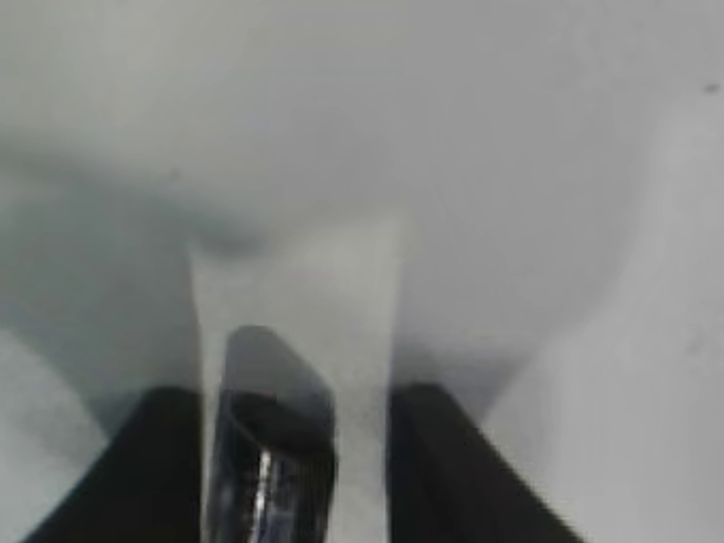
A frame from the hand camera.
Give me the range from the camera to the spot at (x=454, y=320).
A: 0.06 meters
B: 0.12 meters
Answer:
B
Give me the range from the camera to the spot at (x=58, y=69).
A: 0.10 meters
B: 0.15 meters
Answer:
A
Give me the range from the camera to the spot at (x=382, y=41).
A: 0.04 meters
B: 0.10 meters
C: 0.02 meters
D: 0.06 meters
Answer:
B
